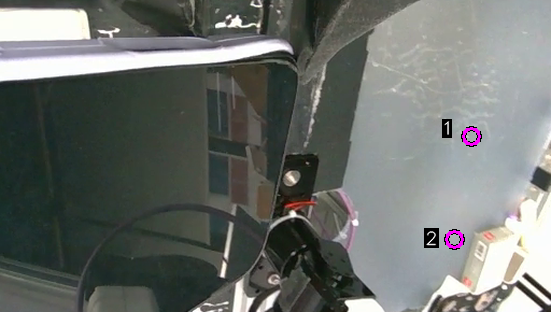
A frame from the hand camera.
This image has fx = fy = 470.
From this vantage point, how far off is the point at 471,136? It's about 0.643 m away.
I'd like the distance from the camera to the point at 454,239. Roughly 0.759 m.
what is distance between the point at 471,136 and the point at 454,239 ~0.194 m
